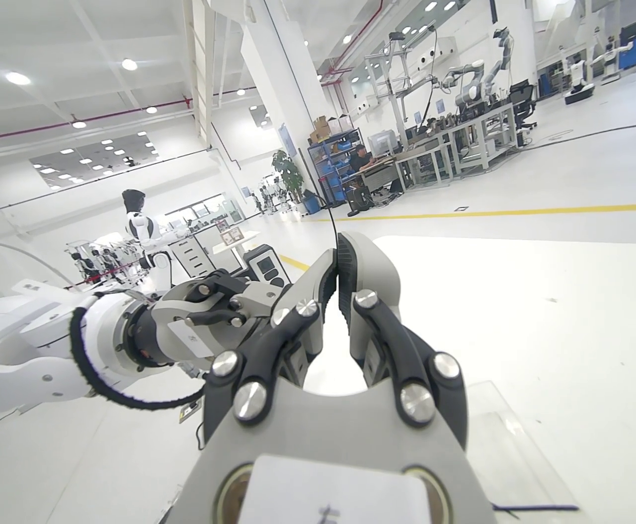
the surface at (496, 452) range from camera = 0.20m
measured depth of the surface at (288, 69) = 4.23m
real distance the surface at (182, 16) to the surface at (496, 452) = 6.98m
sensor-to-surface at (558, 94) distance = 4.78m
far object the surface at (174, 162) vs the surface at (182, 16) = the surface at (174, 162)
camera proximity the surface at (538, 501) vs the surface at (469, 333) = the surface at (538, 501)
